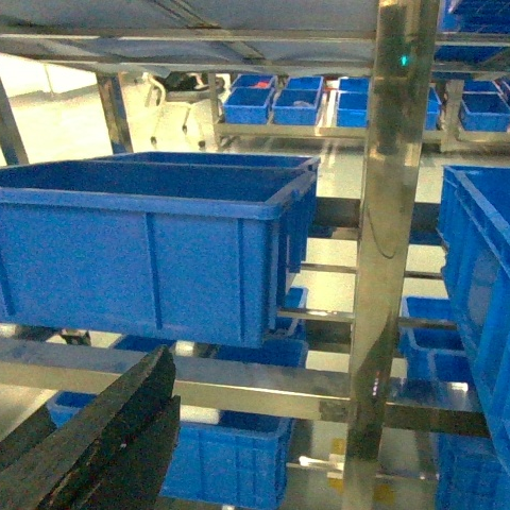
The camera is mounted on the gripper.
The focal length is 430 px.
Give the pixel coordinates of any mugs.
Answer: I can't see the mugs here.
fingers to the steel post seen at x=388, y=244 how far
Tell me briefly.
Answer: 25.6 cm.
